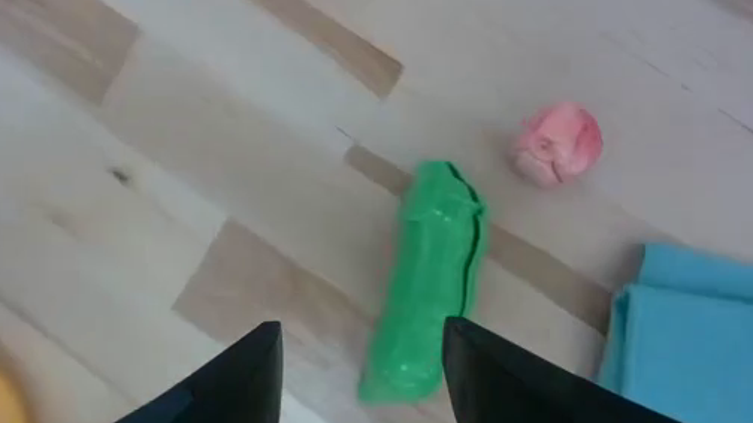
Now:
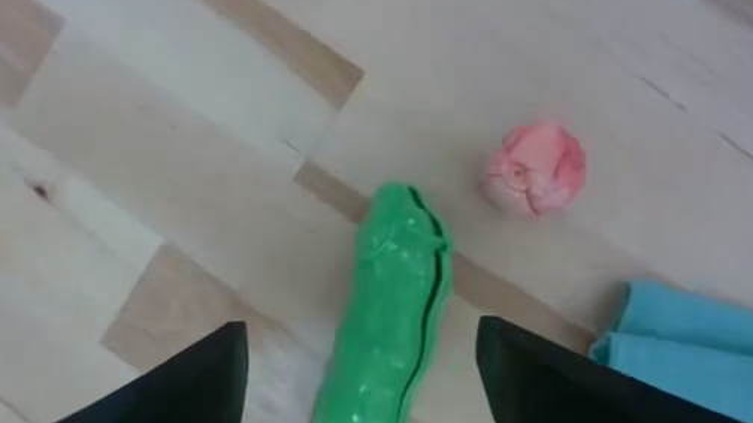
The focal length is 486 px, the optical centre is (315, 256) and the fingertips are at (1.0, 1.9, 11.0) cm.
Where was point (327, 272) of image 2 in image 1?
[374, 241]
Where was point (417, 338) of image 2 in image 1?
[459, 292]
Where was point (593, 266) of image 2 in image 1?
[611, 229]
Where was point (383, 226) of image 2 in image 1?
[424, 197]
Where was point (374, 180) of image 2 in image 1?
[415, 157]
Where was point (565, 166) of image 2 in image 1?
[584, 140]
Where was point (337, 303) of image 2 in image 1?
[385, 265]
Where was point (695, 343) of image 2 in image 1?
[702, 293]
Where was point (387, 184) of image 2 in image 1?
[427, 161]
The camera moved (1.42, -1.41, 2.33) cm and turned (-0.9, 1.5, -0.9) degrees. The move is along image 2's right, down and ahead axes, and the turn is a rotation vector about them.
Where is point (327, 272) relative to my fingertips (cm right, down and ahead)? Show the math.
Same point in image 1: (374, 241)
Lens distortion: small
With the camera's turn undone = (374, 241) rotated by (0.9, -1.5, 0.9) degrees = (361, 234)
Shift in y = 234 - 272 = -38 px
Pixels from centre = 234 - 256 = -22 px
Depth = (focal length × move down - pixels from centre × move ahead) / shift = (486 × (-1.41) - (-22) × 2.33) / (-38) = (-685.26 - (-51.26)) / (-38) = -634 / (-38) = 16.7 cm
Right of the camera = (x - centre x) × depth / focal length = (327 - 315) × 16.7 / 486 = 0.4 cm
Down from the camera = (y - centre y) × depth / focal length = (272 - 256) × 16.7 / 486 = 0.5 cm
Offset = (right, down, depth) - fingertips = (0.4, 0.5, 16.7) - (1.0, 1.9, 11.0) = (-0.6, -1.4, 5.7) cm
If I closed now, would that point be between the fingertips? no
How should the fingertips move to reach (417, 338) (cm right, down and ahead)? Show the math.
Same point in image 1: (459, 292)
Lens distortion: small
With the camera's turn undone = (459, 292) rotated by (0.9, -1.5, 0.9) degrees = (445, 286)
Shift in y = 286 - 338 = -52 px
Pixels from centre = 286 - 256 = 30 px
Depth = (focal length × move down - pixels from centre × move ahead) / shift = (486 × (-1.41) - 30 × 2.33) / (-52) = (-685.26 - 69.9) / (-52) = -755.16 / (-52) = 14.5 cm
Right of the camera = (x - centre x) × depth / focal length = (417 - 315) × 14.5 / 486 = 3.0 cm
Down from the camera = (y - centre y) × depth / focal length = (338 - 256) × 14.5 / 486 = 2.4 cm
Offset = (right, down, depth) - fingertips = (3.0, 2.4, 14.5) - (1.0, 1.9, 11.0) = (2.0, 0.5, 3.5) cm
If I closed now, would that point be between the fingertips? no
